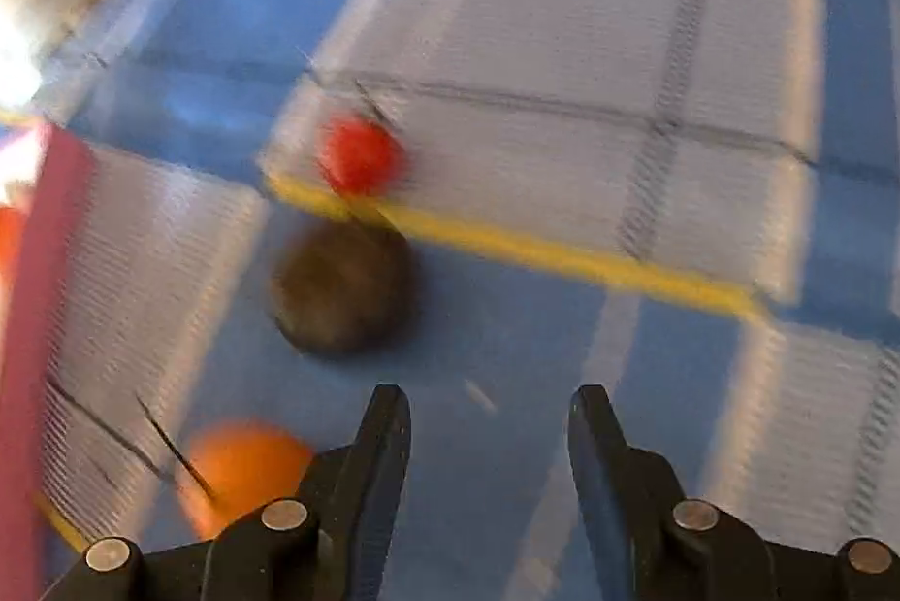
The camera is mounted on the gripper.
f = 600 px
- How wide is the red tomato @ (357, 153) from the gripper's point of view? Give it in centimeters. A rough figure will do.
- 3 centimeters
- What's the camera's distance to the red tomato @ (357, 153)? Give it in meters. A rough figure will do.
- 0.18 meters
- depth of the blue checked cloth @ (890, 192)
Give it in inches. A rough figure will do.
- 6 inches
